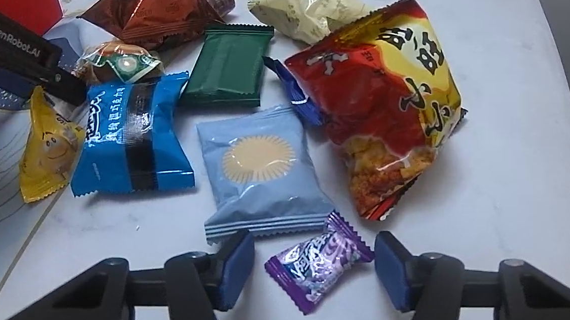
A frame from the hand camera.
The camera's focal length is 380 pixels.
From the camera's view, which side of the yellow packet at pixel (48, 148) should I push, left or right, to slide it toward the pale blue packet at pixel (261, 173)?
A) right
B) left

B

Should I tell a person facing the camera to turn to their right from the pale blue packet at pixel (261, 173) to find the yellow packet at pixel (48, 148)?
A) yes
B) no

A

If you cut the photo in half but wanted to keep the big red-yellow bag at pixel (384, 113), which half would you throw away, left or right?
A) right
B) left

B

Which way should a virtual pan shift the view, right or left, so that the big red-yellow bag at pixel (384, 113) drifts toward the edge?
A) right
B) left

B

